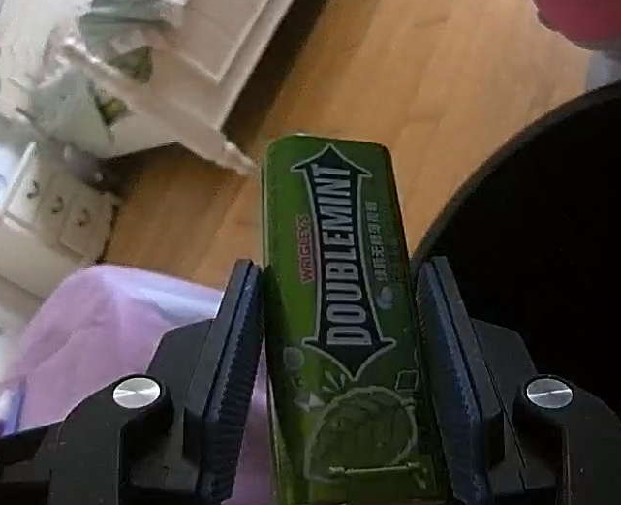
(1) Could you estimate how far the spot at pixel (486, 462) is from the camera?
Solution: Approx. 7.6 centimeters
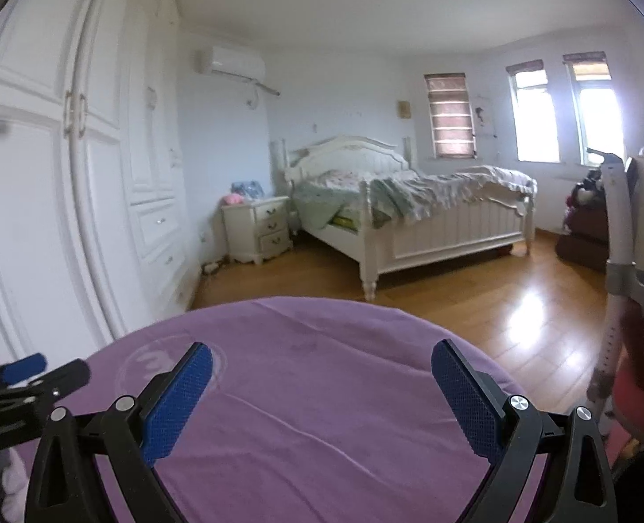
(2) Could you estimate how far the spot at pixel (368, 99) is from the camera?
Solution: Approx. 339.0 centimeters
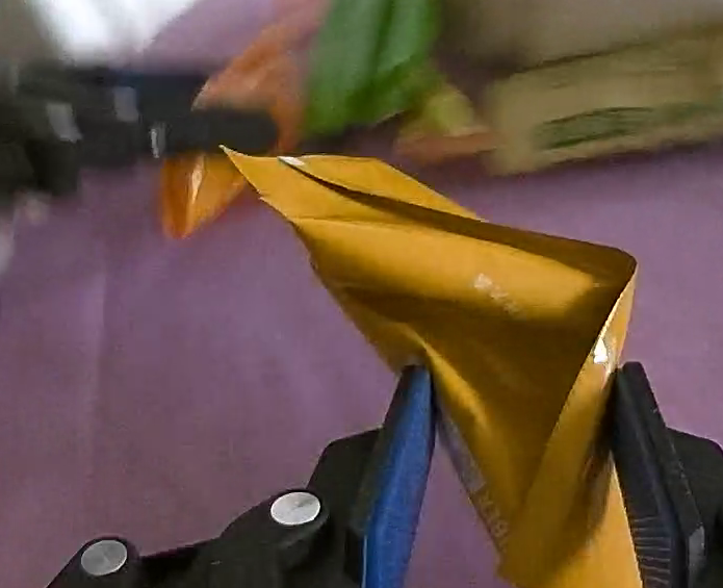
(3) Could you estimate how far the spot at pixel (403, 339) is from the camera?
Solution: Approx. 12.5 centimeters
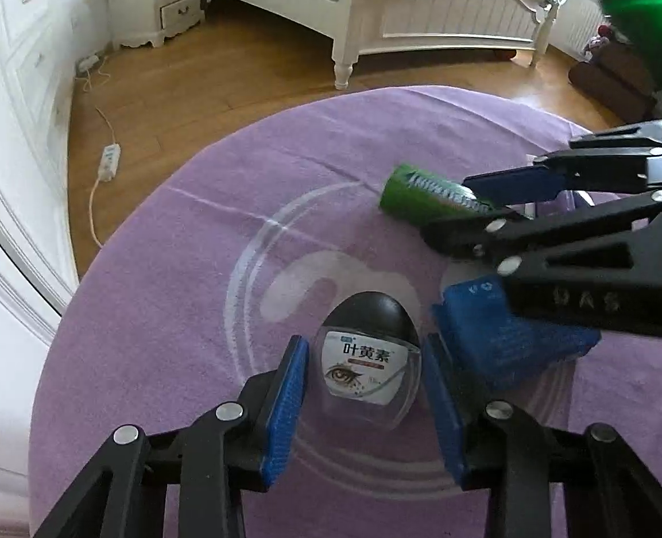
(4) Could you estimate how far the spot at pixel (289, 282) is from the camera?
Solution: Approx. 14.3 centimeters
